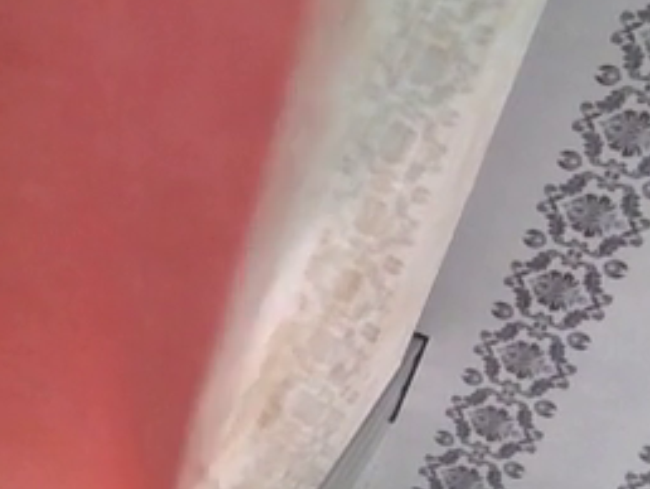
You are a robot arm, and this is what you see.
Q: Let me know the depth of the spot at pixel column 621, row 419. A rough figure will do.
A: 759 mm
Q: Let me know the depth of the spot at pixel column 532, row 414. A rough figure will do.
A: 778 mm
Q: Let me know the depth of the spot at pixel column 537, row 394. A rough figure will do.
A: 771 mm
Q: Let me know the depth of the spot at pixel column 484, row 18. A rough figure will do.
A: 402 mm
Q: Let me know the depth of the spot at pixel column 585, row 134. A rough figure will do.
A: 705 mm
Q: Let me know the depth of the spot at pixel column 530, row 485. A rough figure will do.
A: 797 mm
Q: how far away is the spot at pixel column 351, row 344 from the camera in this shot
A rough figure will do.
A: 430 mm
